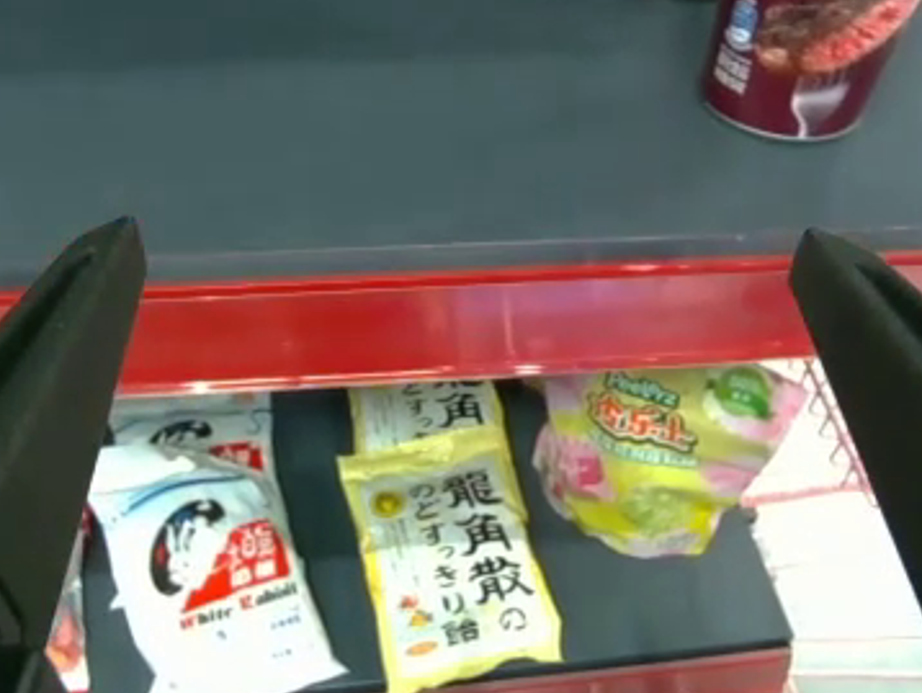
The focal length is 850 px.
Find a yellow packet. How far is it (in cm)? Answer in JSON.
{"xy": [451, 560], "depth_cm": 61.4}
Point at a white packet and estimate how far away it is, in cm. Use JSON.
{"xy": [207, 583], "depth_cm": 57.8}
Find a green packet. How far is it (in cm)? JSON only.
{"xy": [670, 444], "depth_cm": 57.1}
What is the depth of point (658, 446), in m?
0.576
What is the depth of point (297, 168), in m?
0.313
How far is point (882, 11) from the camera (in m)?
0.293
